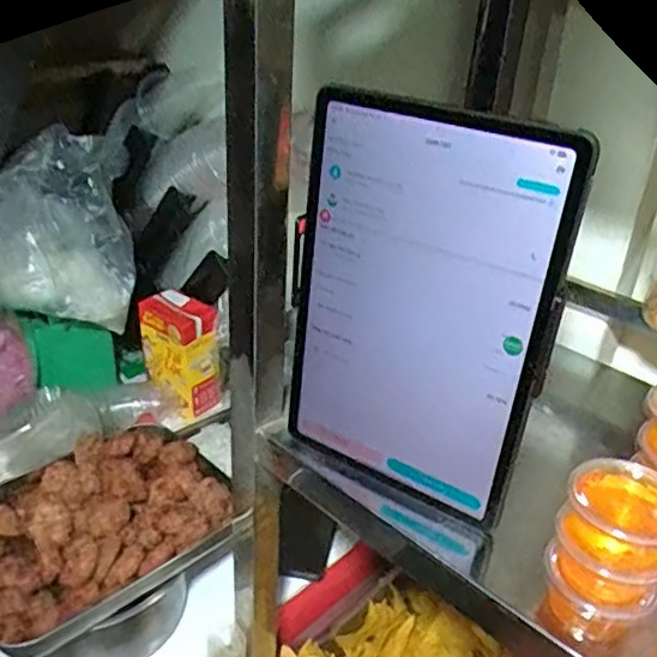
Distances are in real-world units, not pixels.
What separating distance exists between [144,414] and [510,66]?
0.663 meters

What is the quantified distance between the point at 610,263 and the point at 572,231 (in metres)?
0.280

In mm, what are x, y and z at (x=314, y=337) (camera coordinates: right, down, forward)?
(-9, 6, 464)

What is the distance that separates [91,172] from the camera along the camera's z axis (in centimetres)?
83.4

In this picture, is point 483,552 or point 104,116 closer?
point 483,552

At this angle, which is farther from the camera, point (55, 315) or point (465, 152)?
point (55, 315)

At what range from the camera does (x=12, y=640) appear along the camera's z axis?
0.540 metres

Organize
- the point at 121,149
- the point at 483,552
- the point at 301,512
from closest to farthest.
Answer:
the point at 483,552 → the point at 301,512 → the point at 121,149

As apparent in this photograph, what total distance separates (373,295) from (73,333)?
0.638m

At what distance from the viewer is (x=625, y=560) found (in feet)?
1.195

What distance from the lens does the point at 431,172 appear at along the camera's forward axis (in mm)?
379

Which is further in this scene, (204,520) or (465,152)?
(204,520)

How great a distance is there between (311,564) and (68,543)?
10.67 inches

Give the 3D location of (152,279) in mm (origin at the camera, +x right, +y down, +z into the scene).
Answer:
(-259, -72, 1011)

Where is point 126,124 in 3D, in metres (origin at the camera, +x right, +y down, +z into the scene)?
(-0.271, -0.274, 0.919)

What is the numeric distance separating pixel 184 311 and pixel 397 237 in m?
0.606

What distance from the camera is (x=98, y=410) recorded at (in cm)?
83.5

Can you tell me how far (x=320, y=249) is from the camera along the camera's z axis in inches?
17.00

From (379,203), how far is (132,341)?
793mm

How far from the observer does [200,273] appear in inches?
39.39

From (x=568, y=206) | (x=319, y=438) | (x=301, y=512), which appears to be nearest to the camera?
(x=568, y=206)

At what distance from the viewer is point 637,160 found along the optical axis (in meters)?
0.556

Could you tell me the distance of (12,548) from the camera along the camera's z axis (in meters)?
0.644
